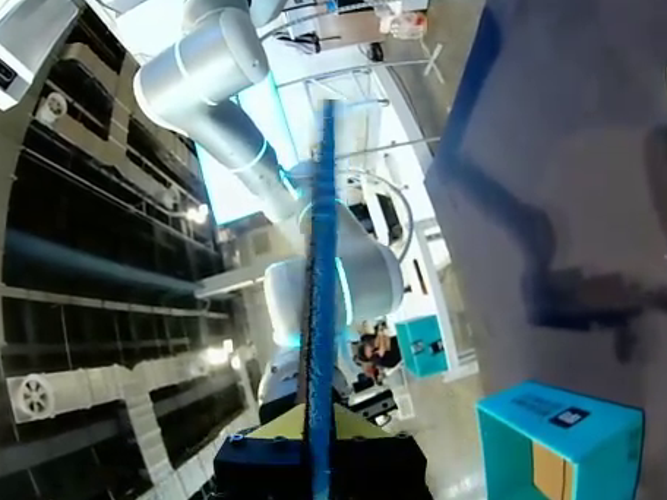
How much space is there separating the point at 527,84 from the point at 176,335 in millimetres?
6713

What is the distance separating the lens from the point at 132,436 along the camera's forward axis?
3.64 metres

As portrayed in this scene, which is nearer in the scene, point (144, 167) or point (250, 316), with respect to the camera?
point (144, 167)

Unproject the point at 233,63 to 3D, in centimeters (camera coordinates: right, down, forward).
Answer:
(-12.0, -23.8, 32.3)

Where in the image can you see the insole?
[321,297]

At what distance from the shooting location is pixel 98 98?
395.1cm

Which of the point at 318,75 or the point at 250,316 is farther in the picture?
the point at 250,316

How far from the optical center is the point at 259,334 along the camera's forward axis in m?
7.69

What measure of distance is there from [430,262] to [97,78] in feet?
20.60

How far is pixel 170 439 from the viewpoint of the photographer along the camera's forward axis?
14.648ft

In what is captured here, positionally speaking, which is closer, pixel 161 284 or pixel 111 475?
pixel 111 475

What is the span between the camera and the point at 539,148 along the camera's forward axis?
0.39 meters

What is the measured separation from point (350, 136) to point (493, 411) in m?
4.08

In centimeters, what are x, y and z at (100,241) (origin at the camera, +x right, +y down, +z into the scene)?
(-379.5, -25.9, 402.5)

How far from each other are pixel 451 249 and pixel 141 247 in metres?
5.70

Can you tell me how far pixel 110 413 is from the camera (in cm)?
343.5

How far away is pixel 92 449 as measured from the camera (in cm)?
279.4

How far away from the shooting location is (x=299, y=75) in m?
3.11
